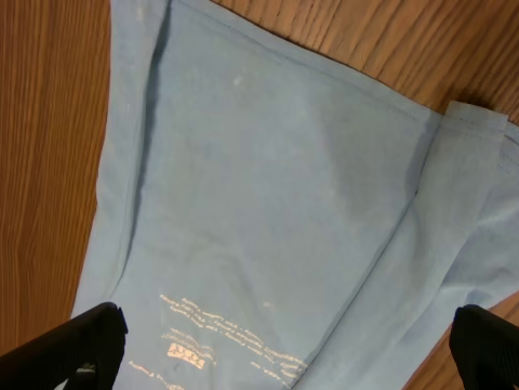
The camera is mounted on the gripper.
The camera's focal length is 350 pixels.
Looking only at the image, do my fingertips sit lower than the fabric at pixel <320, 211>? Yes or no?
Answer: Yes
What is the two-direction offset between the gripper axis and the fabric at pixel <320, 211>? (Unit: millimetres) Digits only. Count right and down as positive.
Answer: [23, 47]
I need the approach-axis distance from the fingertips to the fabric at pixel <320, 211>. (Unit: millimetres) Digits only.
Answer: 156
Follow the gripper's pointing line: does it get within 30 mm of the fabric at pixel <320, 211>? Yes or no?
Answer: No
